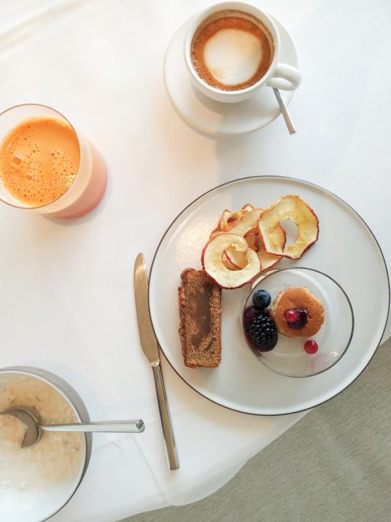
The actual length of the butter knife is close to two hundred sixteen millimetres.
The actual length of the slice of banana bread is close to ninety-seven millimetres.
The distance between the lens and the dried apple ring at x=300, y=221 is six hundred one millimetres.
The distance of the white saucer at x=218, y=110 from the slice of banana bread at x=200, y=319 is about two hundred eight millimetres.
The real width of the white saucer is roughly one hundred thirty millimetres.
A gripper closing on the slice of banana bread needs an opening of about forty-one millimetres.
